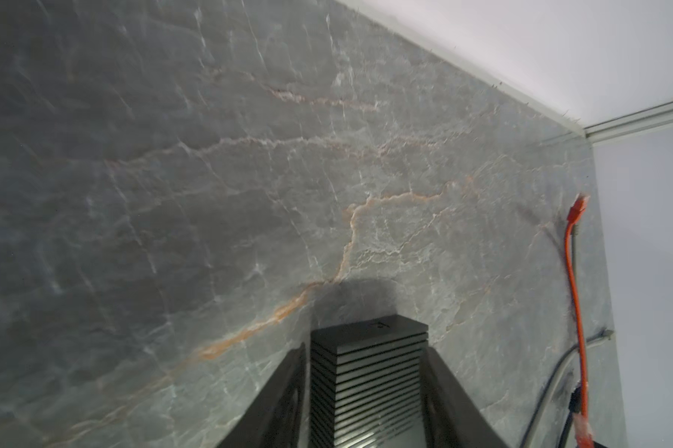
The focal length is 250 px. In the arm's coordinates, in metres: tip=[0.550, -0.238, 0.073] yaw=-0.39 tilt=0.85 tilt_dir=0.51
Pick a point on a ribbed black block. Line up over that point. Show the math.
Ribbed black block: pixel (368, 372)
Going straight down, the gripper lands at: (299, 335)
Offset right in the image ≈ 0.024 m
Offset up in the image ≈ -0.015 m
Image right, in the arm's axes = (cos(yaw), sin(yaw)) = (cos(-0.39), sin(-0.39)) = (0.925, -0.380)
Image up, in the arm's axes = (-sin(yaw), cos(yaw)) = (0.380, 0.925)
Move = offset right × image right + offset up × image up = 0.024 × (0.925, -0.380) + (-0.015) × (0.380, 0.925) = (0.017, -0.023) m
New position = tip + move = (0.550, -0.238) + (0.017, -0.023) = (0.567, -0.261) m
Distance to move = √(0.017² + (-0.023)²) = 0.029 m
Lined up before the move (within 0.02 m)? 0.029 ≥ 0.02, so no
